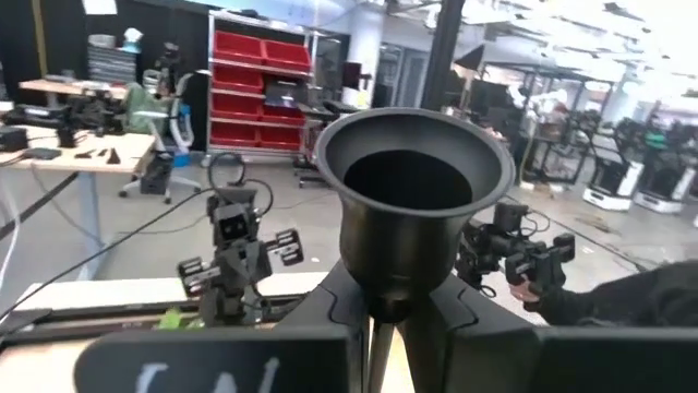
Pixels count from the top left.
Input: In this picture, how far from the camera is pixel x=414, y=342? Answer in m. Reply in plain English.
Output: It's about 0.08 m away.
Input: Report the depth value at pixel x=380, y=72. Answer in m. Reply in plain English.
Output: 4.89 m or so.
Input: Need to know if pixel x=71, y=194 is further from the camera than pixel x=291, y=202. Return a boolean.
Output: false
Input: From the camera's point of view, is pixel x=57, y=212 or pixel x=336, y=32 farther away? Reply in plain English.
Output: I'd go with pixel x=336, y=32.
